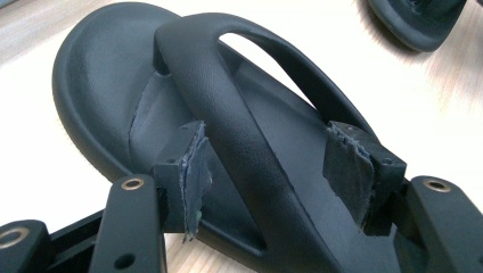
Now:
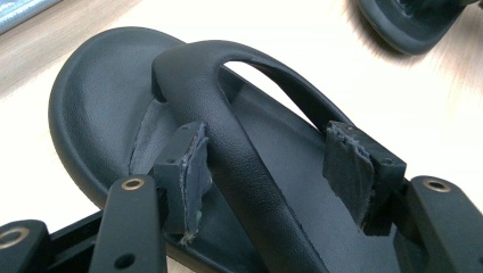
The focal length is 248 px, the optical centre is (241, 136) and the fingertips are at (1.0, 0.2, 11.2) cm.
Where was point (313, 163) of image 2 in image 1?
[311, 141]
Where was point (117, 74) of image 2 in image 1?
[120, 46]
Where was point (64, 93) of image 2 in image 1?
[68, 61]
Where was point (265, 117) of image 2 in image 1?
[262, 93]
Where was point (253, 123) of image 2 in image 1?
[251, 98]
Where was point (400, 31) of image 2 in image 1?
[413, 29]
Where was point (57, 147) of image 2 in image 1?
[60, 111]
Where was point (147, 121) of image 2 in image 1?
[148, 91]
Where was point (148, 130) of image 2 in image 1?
[149, 100]
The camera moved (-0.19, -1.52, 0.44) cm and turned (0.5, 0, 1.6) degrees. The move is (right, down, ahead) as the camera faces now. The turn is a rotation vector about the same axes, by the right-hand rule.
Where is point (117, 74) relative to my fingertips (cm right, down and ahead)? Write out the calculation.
In image 1: (120, 46)
Lens distortion: small
Corrected for the turn = (120, 46) rotated by (-0.5, 0, -1.6) degrees = (118, 52)
Parallax in y = 52 − 74 = -22 px
Pixels from centre = 52 − 136 = -84 px
Depth = (focal length × move down − pixels from centre × move ahead) ÷ parallax = (248 × (-1.52) − (-84) × 0.44) ÷ (-22) = (-376.96 − (-36.96)) ÷ (-22) = -340 ÷ (-22) = 15.5 cm
Right of the camera = (x − centre x) × depth ÷ focal length = (117 − 241) × 15.5 ÷ 248 = -7.8 cm
Down from the camera = (y − centre y) × depth ÷ focal length = (74 − 136) × 15.5 ÷ 248 = -3.9 cm
From the fingertips = (right, down, depth) − fingertips = (-7.8, -3.9, 15.5) − (1.0, 0.2, 11.2) = (-8.8, -4.1, 4.3) cm
Between the fingers? no
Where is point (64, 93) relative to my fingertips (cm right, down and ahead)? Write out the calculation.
In image 1: (68, 61)
Lens distortion: small
Corrected for the turn = (68, 61) rotated by (-0.5, 0, -1.6) degrees = (66, 68)
Parallax in y = 68 − 93 = -25 px
Pixels from centre = 68 − 136 = -68 px
Depth = (focal length × move down − pixels from centre × move ahead) ÷ parallax = (248 × (-1.52) − (-68) × 0.44) ÷ (-25) = (-376.96 − (-29.92)) ÷ (-25) = -347.04 ÷ (-25) = 13.9 cm
Right of the camera ≈ -10.1 cm
Down from the camera ≈ -2.4 cm
From the fingertips = (right, down, depth) − fingertips = (-10.1, -2.4, 13.9) − (1.0, 0.2, 11.2) = (-11.1, -2.6, 2.7) cm
Between the fingers? no
